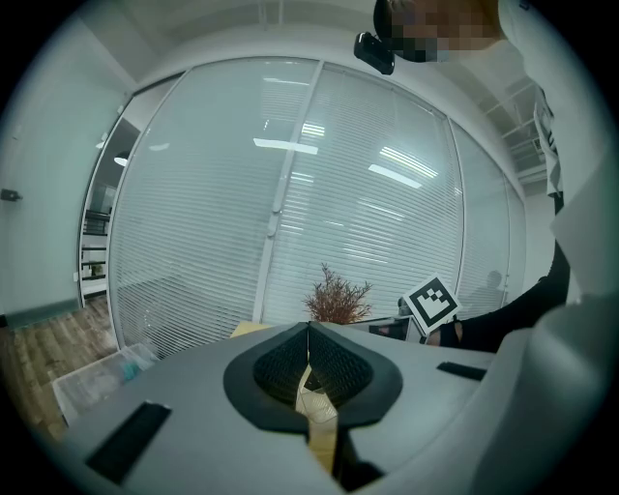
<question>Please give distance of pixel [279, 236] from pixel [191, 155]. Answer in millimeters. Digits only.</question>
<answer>618</answer>
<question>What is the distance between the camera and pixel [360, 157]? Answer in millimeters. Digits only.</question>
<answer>606</answer>
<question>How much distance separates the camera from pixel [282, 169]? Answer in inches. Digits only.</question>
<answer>22.3</answer>
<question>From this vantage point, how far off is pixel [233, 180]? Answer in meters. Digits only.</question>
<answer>0.554</answer>
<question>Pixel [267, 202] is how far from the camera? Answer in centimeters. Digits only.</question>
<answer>56.7</answer>
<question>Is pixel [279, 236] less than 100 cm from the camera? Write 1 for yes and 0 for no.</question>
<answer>1</answer>
